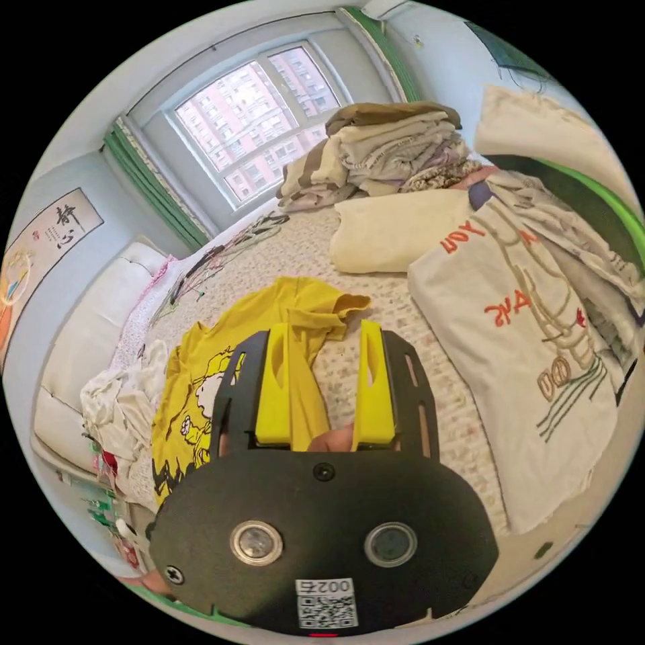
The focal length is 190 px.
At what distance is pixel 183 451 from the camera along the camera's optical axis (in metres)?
0.295

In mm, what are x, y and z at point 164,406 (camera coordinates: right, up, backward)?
(-474, -231, -406)

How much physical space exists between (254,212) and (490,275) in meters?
1.677

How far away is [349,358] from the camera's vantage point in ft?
0.898

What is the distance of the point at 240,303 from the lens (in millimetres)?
466

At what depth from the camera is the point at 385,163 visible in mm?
392

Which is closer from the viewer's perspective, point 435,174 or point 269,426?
point 269,426

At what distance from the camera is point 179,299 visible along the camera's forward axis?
0.963m

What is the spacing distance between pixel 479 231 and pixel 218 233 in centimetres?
266.5

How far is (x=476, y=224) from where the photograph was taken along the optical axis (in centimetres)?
15.5

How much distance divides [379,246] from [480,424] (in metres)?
0.311

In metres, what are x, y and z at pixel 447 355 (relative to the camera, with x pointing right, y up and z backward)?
(0.157, -0.036, -0.209)

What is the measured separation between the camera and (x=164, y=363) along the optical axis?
1.904 ft

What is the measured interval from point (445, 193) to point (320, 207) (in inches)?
22.49

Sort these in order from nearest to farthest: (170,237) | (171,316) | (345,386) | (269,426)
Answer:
(269,426)
(345,386)
(171,316)
(170,237)

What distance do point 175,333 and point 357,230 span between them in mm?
856

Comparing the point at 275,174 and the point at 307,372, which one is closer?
the point at 307,372

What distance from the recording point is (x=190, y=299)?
844 millimetres

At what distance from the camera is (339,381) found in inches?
10.24

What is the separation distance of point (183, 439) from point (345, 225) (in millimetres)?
602

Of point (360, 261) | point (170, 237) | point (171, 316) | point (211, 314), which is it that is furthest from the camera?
point (170, 237)

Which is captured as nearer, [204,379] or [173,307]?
[204,379]

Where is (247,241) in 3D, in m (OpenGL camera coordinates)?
(-0.391, 0.434, -0.852)
